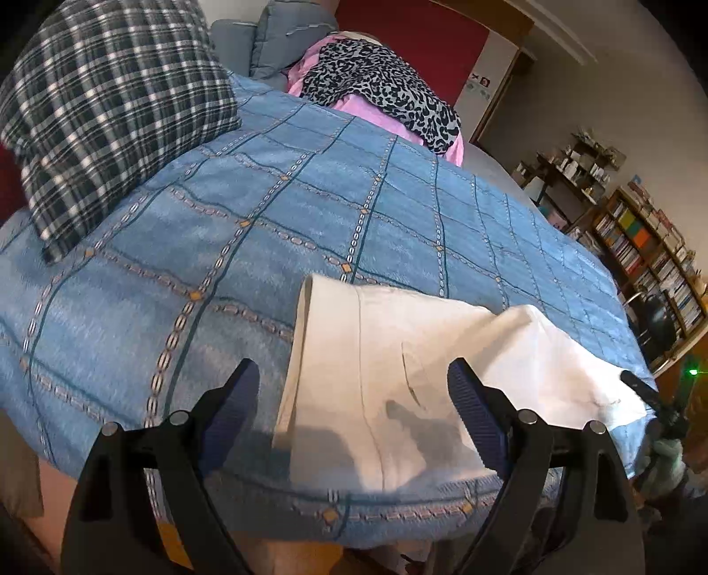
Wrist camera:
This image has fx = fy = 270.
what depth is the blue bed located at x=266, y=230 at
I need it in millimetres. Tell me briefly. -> It's roughly 289 mm from the lens.
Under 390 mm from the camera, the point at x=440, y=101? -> No.
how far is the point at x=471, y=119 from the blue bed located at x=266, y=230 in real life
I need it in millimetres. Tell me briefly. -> I get 4128 mm.
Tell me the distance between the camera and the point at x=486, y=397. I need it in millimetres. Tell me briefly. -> Maybe 82 mm.
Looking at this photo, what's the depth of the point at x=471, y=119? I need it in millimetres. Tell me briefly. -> The camera is 3074 mm from the point at x=471, y=119.
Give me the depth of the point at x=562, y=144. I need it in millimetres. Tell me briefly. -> Approximately 2430 mm.
